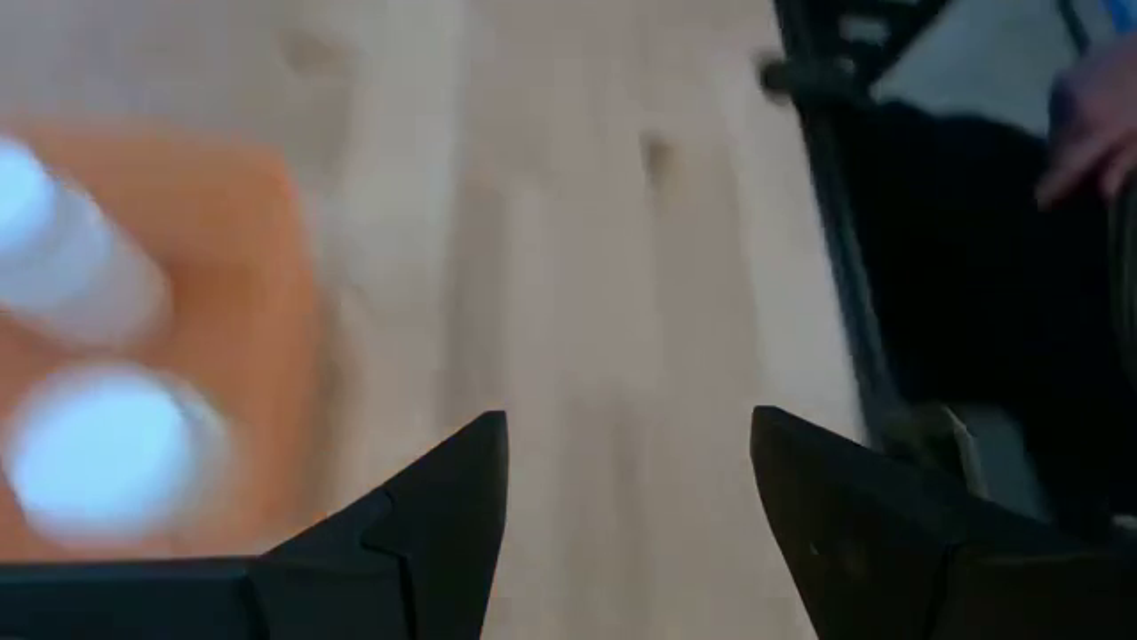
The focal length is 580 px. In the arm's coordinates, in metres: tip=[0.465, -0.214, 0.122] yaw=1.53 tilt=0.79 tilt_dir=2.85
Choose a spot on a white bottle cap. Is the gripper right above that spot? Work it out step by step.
White bottle cap: at (103, 454)
Spot straight below the gripper: (529, 498)
Error right in the picture ≈ -0.109 m
Error up in the picture ≈ 0.000 m
Picture right, in the arm's axes = (cos(yaw), sin(yaw)) = (cos(1.53), sin(1.53)) = (0.041, 0.999)
Picture up, in the arm's axes = (-sin(yaw), cos(yaw)) = (-0.999, 0.041)
Move = error right × picture right + error up × picture up = -0.109 × (0.041, 0.999) + 0.000 × (-0.999, 0.041) = (-0.004, -0.109) m
New position = tip + move = (0.465, -0.214) + (-0.004, -0.109) = (0.461, -0.323) m
Length of the move = √((-0.004)² + (-0.109)²) = 0.109 m
Lined up (within 0.02 m)? 0.109 ≥ 0.02, so no
